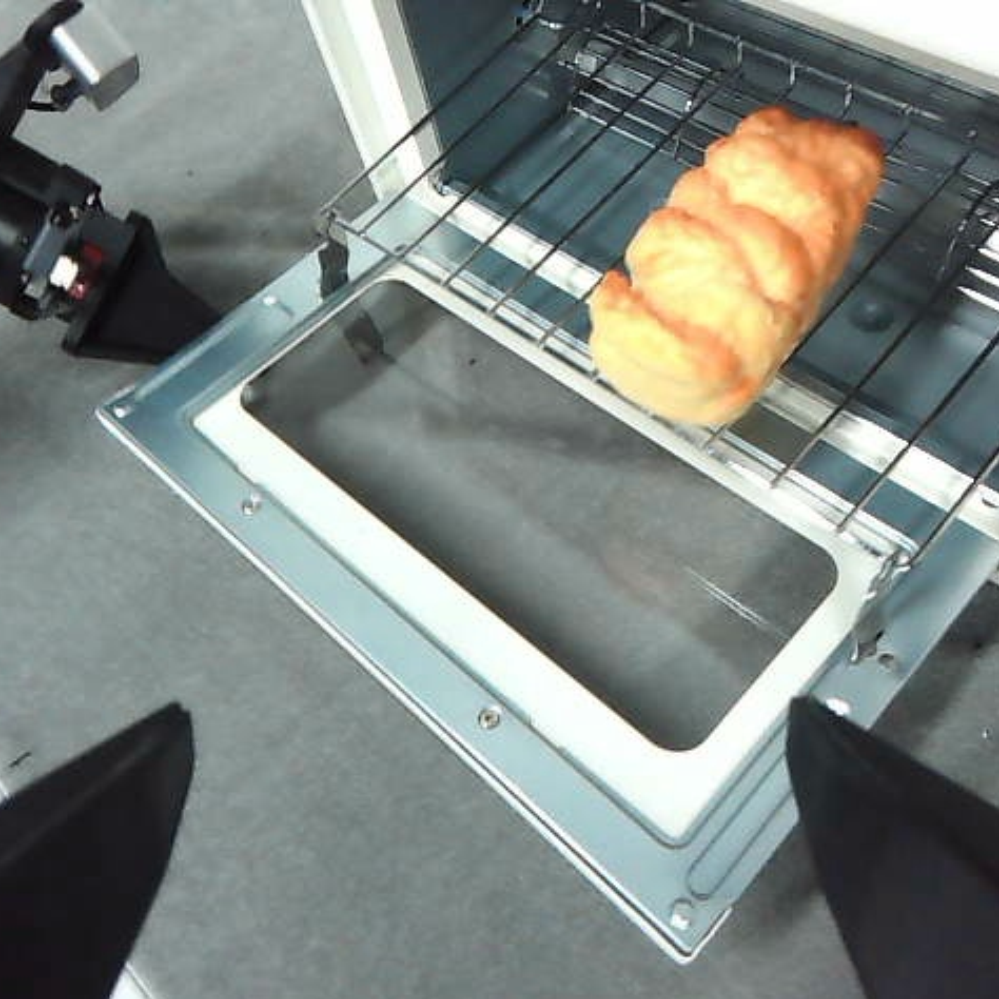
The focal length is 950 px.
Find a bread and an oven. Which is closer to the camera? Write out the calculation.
Bread: at (732, 268), depth: about 26.9 cm
Oven: at (595, 589), depth: about 36.3 cm
Comparison: 26.9 < 36.3
Answer: bread
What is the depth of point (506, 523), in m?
0.384
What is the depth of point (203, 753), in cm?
36.1
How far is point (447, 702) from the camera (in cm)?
31.5
